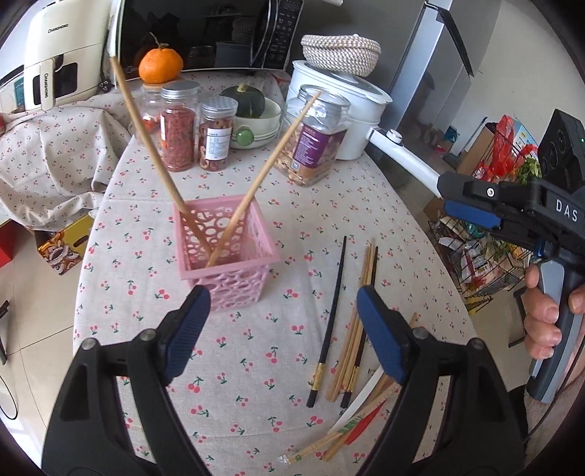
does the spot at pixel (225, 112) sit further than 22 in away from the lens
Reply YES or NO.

NO

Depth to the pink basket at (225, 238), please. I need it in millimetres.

Around 193 mm

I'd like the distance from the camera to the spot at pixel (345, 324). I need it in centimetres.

Around 24.9 cm

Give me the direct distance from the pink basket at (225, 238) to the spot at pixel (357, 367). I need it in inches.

Around 7.9 in

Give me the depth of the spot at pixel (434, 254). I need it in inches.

Around 14.6 in

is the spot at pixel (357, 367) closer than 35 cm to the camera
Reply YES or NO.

YES

